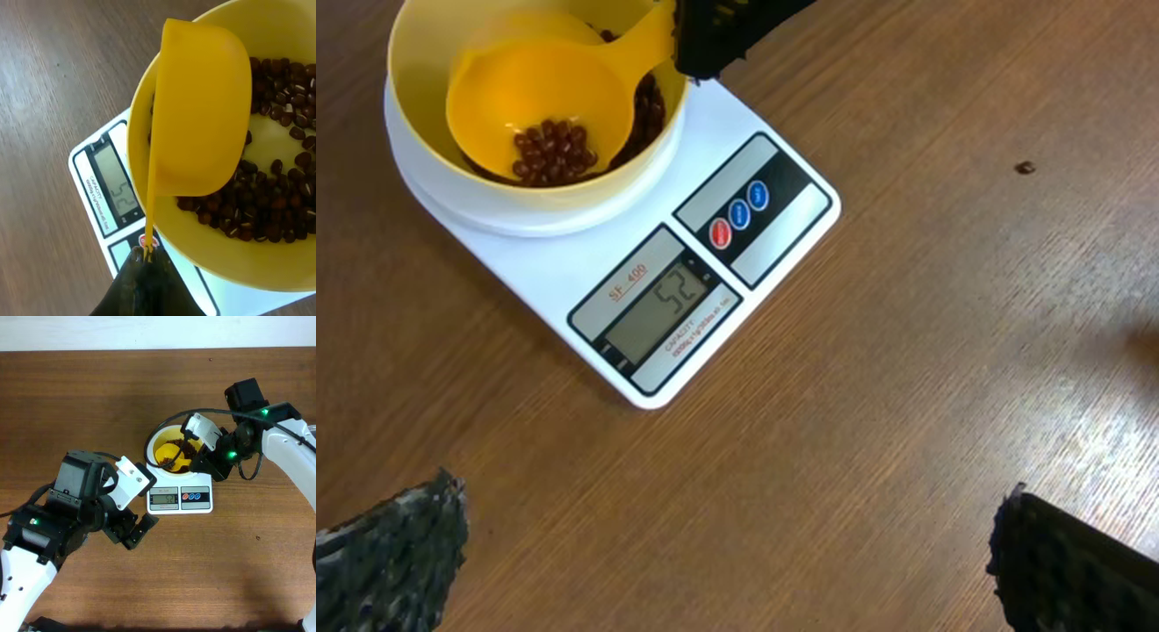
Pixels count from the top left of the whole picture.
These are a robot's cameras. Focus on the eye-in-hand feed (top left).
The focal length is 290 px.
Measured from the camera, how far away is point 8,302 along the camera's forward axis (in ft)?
0.79

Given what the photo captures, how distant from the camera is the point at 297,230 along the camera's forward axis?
0.14 metres

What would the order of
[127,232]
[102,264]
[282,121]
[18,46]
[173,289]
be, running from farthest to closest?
[18,46] → [102,264] → [127,232] → [282,121] → [173,289]

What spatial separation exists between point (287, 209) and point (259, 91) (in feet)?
0.20

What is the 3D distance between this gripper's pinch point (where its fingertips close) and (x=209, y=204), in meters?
0.06

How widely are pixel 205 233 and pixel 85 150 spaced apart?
0.389 ft

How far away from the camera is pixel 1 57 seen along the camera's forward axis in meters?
0.28

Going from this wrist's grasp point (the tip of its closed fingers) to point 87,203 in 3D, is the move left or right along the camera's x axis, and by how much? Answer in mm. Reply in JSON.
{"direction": "left", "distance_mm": 50}

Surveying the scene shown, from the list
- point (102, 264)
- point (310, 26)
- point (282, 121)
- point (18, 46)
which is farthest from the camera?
point (18, 46)

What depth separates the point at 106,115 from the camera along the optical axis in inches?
9.24

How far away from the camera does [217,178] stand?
10.0 centimetres

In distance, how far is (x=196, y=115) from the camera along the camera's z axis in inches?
3.70

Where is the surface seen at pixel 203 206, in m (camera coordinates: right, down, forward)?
(0.023, 0.025, 0.147)

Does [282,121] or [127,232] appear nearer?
[282,121]

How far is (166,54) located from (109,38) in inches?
6.81

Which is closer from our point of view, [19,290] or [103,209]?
[103,209]

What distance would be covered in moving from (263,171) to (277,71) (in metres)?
0.05

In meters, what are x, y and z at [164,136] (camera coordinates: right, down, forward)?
(0.002, -0.007, 0.093)

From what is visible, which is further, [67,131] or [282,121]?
[67,131]

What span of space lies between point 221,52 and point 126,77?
0.488 feet

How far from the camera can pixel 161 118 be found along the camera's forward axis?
9.2 cm

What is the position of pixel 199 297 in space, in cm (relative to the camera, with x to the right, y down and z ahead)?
(2.5, 8.4, 17.1)

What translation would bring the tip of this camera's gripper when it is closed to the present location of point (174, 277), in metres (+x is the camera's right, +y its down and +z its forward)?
(0.006, -0.005, -0.024)

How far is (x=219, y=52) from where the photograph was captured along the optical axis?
0.315 feet

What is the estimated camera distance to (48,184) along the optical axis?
0.24 m

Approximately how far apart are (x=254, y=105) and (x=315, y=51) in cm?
3.7

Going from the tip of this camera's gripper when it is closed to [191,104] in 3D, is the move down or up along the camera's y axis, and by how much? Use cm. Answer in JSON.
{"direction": "up", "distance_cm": 5.2}
